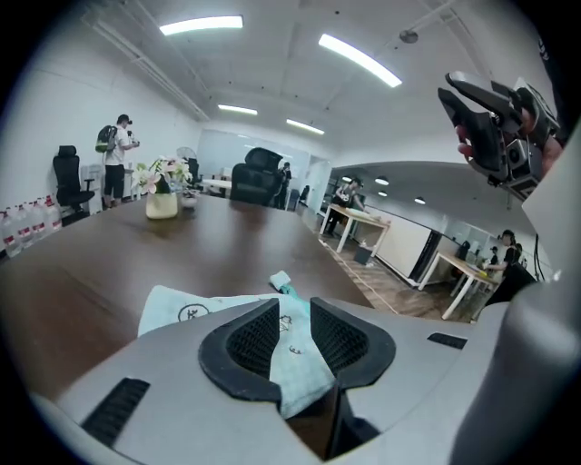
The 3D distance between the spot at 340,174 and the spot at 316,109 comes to 3.49 m.
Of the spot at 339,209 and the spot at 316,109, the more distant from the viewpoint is the spot at 316,109.
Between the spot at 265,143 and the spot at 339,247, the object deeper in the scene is the spot at 265,143.
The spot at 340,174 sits 6.50 m from the camera.
